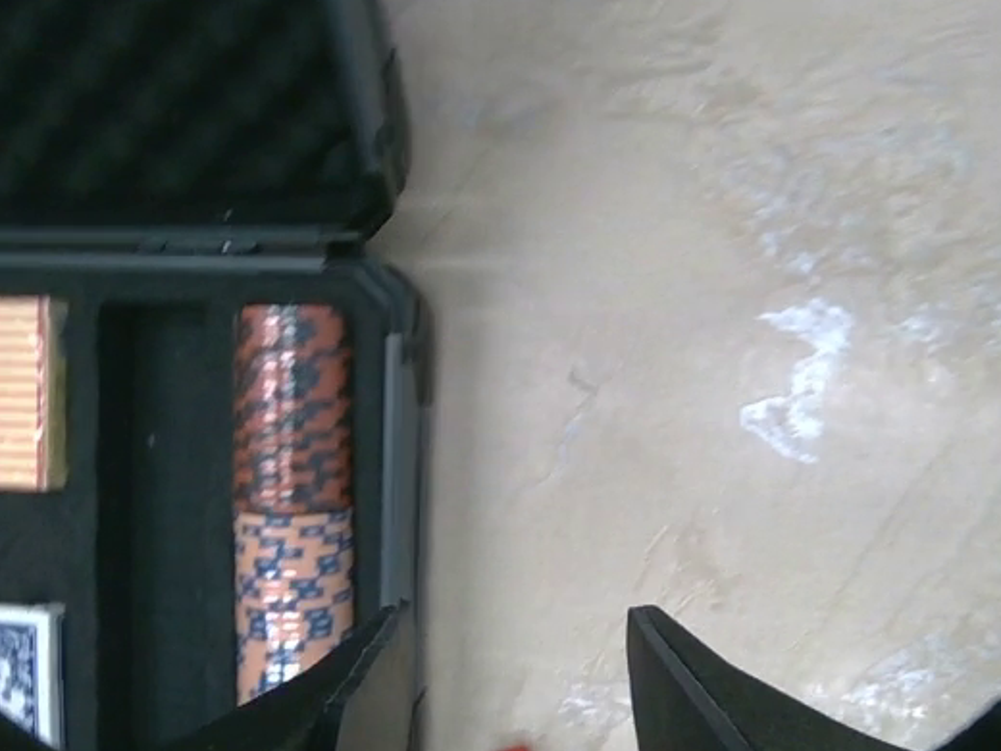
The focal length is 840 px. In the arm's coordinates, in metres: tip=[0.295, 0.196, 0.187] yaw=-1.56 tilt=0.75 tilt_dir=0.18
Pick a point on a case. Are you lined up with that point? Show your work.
Case: at (79, 122)
Going straight down, the gripper lands at: (592, 505)
Error right in the picture ≈ -0.162 m
Error up in the picture ≈ 0.132 m
Picture right, in the arm's axes = (cos(yaw), sin(yaw)) = (cos(-1.56), sin(-1.56)) = (0.011, -1.000)
Picture up, in the arm's axes = (-sin(yaw), cos(yaw)) = (1.000, 0.011)
Move = error right × picture right + error up × picture up = -0.162 × (0.011, -1.000) + 0.132 × (1.000, 0.011) = (0.130, 0.163) m
Target = tip + move = (0.295, 0.196) + (0.130, 0.163) = (0.425, 0.359) m
Distance to move = √(0.130² + 0.163²) = 0.208 m
Lined up (within 0.02 m)? 0.208 ≥ 0.02, so no
